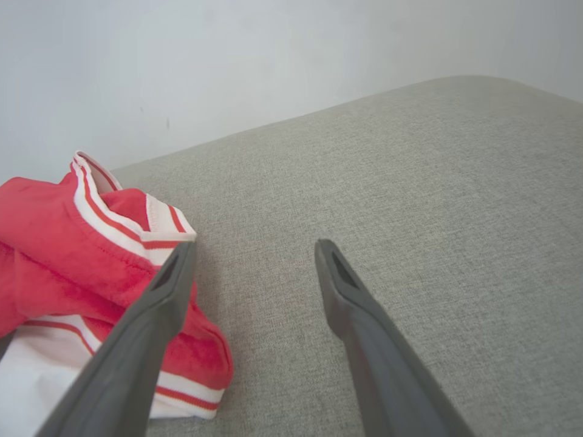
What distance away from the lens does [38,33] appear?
1.398ft

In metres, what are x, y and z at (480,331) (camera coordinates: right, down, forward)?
(0.085, 0.051, 0.135)

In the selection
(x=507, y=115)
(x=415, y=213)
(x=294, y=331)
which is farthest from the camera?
(x=507, y=115)

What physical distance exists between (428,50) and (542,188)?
43.6 cm

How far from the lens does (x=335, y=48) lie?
0.514 meters

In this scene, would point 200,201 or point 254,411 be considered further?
point 200,201

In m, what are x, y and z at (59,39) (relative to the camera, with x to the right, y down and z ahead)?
(-0.355, -0.277, 0.436)

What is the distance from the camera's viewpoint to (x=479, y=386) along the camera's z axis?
119mm

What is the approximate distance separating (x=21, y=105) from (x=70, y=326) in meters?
0.540

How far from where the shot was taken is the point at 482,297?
0.148 meters

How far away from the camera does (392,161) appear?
0.823 feet

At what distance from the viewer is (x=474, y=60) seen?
0.558m

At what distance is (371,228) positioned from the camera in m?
0.194

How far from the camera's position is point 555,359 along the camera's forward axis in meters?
0.122

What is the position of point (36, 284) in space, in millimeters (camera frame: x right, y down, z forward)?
(-129, 33, 136)

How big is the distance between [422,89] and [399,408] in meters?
0.431

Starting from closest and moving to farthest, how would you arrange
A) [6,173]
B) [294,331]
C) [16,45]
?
[294,331]
[16,45]
[6,173]

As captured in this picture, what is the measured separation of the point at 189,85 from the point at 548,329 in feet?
1.782

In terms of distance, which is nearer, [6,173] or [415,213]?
[415,213]

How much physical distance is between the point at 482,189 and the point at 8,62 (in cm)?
65.9

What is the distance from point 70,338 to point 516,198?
0.887 feet

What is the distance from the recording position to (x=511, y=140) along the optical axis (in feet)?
0.824

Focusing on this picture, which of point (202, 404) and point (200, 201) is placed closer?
point (202, 404)
